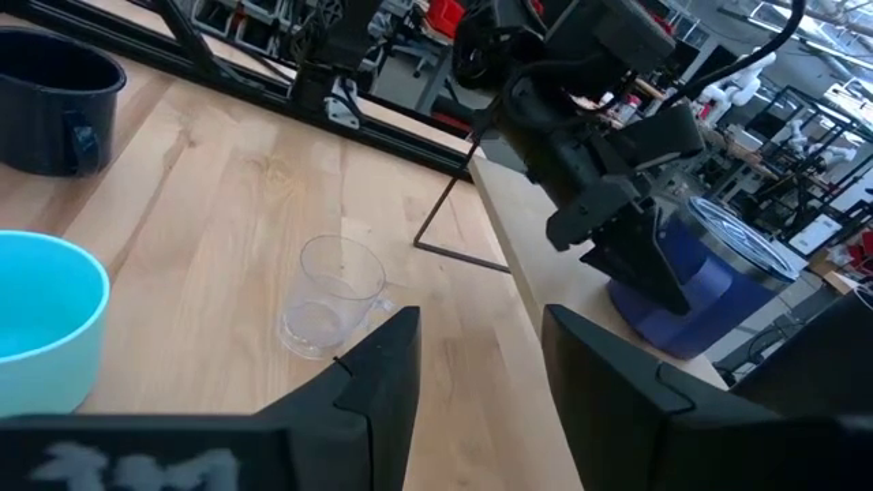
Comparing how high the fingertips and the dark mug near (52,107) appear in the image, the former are lower.
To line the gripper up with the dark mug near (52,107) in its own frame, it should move 31.4 cm left and 3.9 cm up.
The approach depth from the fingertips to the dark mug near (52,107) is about 26.3 cm.
